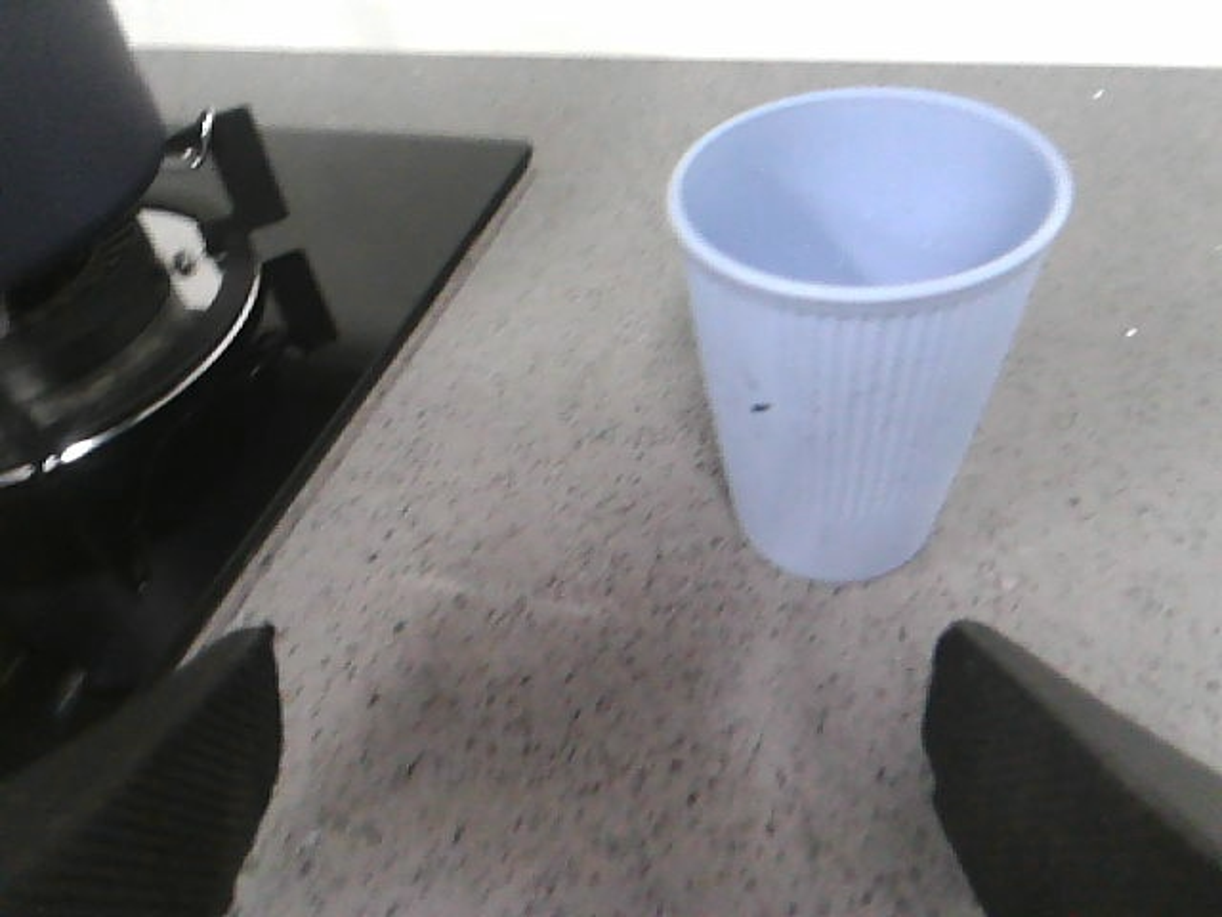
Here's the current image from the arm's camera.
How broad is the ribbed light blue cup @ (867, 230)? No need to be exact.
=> around 75 mm
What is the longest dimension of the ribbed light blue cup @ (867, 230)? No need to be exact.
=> around 114 mm
